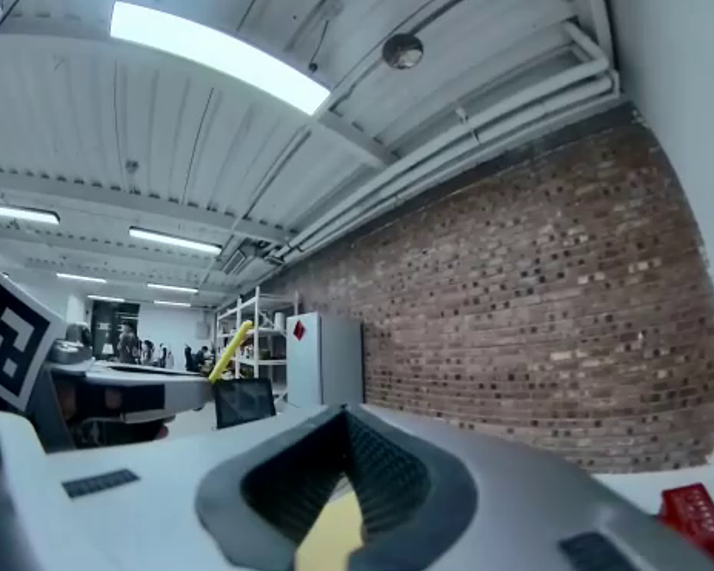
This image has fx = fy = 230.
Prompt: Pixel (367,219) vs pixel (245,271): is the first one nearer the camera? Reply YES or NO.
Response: YES

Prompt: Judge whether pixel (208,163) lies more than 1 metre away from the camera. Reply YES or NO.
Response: YES

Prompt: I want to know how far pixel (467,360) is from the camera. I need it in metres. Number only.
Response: 1.50

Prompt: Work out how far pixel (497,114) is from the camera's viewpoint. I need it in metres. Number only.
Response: 1.10

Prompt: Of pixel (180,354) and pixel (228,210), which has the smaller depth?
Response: pixel (228,210)

